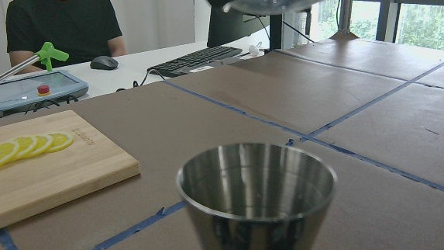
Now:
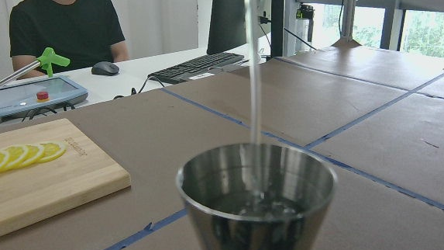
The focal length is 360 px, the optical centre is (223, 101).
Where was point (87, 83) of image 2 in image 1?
[87, 77]
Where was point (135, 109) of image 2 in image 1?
[138, 100]
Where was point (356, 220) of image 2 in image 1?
[362, 202]
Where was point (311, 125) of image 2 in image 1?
[313, 114]
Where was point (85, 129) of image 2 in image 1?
[91, 120]
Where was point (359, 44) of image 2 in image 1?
[356, 37]
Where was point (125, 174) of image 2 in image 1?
[134, 162]
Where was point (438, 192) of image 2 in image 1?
[440, 175]
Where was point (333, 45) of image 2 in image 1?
[331, 38]
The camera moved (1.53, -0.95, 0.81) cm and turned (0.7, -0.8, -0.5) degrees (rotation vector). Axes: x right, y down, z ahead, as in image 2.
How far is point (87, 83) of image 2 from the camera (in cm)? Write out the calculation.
Same point in image 1: (87, 77)
Lens distortion: small
With the camera's turn undone = (87, 77) rotated by (-0.7, 0.8, 0.5) degrees = (93, 80)
Parallax in x = 93 - 87 = 6 px, too small to triangulate
Depth by eye ~ 120.8 cm
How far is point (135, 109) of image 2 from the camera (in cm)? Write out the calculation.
Same point in image 1: (138, 100)
Lens distortion: small
With the camera's turn undone = (138, 100) rotated by (-0.7, 0.8, 0.5) degrees = (143, 104)
Parallax in x = 143 - 135 = 8 px, too small to triangulate
Depth by eye ~ 70.1 cm
